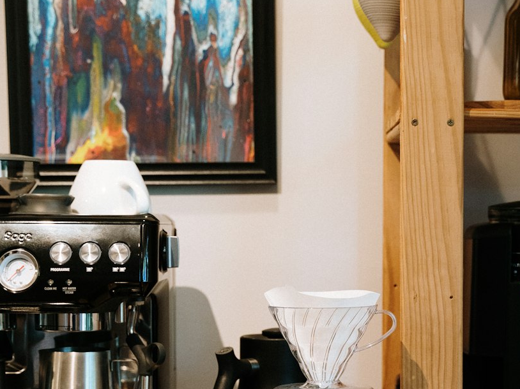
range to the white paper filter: 1.36 m
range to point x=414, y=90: 1.35 m
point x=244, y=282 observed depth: 1.70 m
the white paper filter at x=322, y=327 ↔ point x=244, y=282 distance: 0.35 m
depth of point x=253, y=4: 1.64 m
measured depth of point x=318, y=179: 1.68 m
